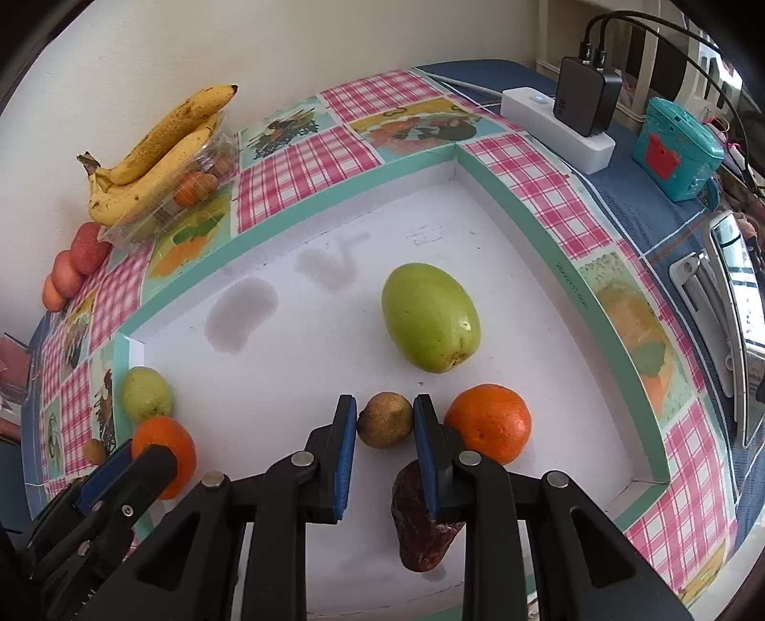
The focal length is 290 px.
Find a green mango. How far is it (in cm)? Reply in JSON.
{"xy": [431, 317], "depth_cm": 11.2}
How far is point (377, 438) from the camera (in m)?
0.11
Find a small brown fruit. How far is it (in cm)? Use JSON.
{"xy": [386, 421], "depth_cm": 11.0}
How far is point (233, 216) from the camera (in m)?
0.21
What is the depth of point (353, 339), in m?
0.15
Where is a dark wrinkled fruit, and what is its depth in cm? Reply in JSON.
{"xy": [423, 540], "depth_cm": 9.0}
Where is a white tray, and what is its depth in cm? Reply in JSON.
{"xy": [309, 287], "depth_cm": 16.9}
